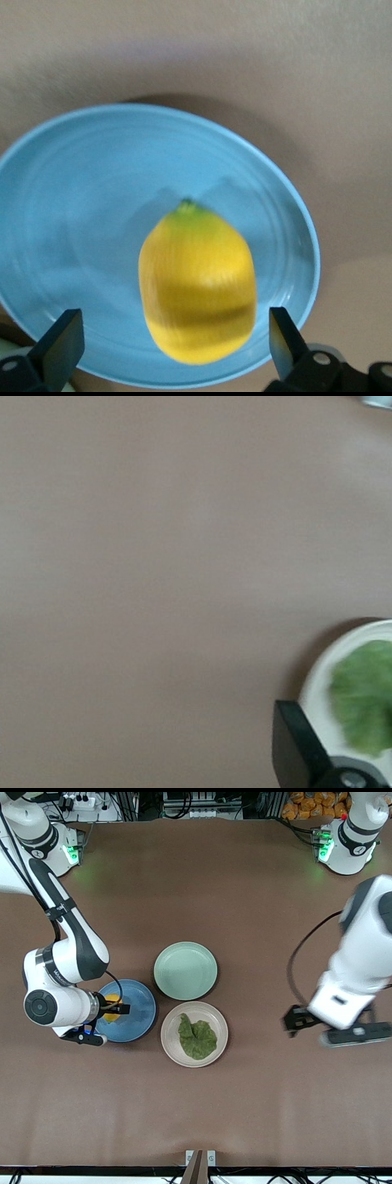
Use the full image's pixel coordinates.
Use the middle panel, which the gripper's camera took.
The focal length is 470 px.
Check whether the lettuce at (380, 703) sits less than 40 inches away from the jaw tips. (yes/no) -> Yes.
